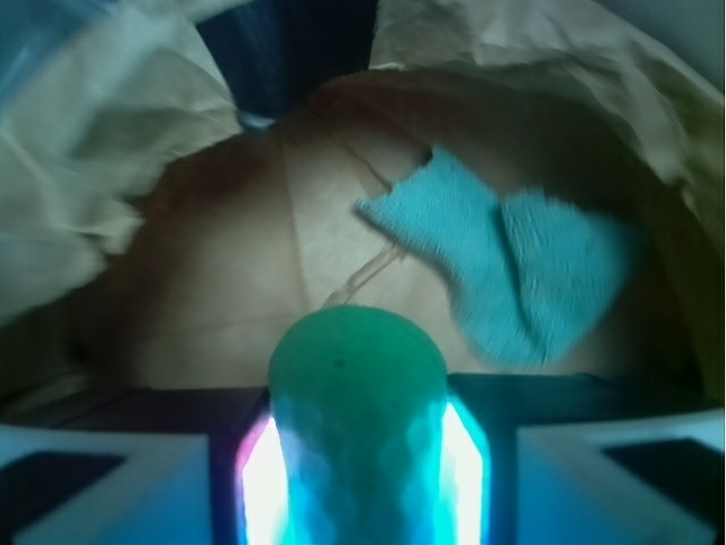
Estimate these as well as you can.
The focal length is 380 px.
Am I right that point 691,77 is closer to the camera than point 517,319, or not? Answer yes or no.

Yes

Am I right that point 667,173 is closer to the camera than point 328,18, or not? Answer yes or no.

No

Let me check the distance from point 691,77 to point 705,156. (in centimeters)

2.1 centimetres

depth of point 705,156
(in centimeters)

8.8 centimetres

What's the 3D distance point 667,173 to point 26,115? (in centimeters)

16.0 centimetres

Say whether point 26,115 is located less than 11 centimetres from the camera that shot this. Answer yes or no.

Yes

What's the z-distance of point 104,135 from the camera? (in centimeters)

7.3 centimetres

Q: distance between point 517,319 and point 328,18? (in centimeters)

13.5 centimetres

